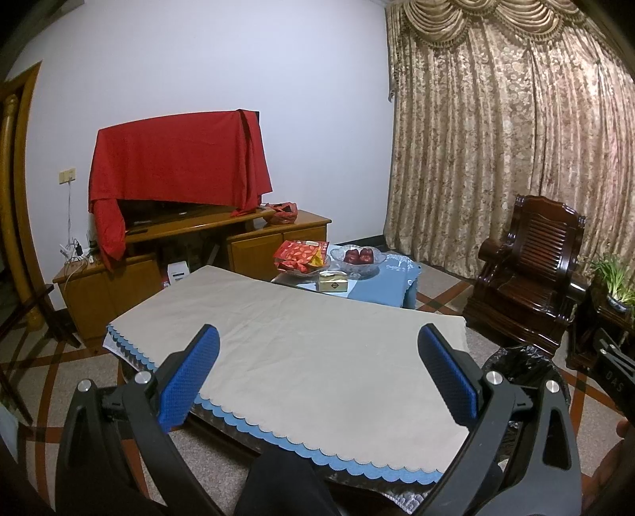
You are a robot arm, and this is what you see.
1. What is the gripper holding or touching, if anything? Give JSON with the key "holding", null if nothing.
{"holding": null}
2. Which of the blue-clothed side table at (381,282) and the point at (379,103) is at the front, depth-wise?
blue-clothed side table at (381,282)
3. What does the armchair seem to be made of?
Dark polished wood
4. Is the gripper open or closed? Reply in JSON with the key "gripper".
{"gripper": "open"}
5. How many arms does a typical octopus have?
Eight
